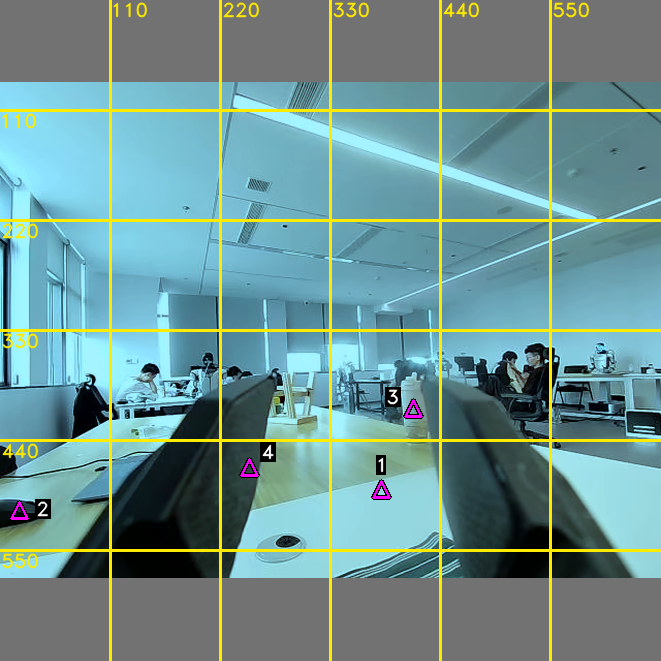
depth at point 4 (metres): 0.078
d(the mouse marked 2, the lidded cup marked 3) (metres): 0.717
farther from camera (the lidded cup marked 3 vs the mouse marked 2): lidded cup
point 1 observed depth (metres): 0.485
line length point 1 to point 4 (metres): 0.456
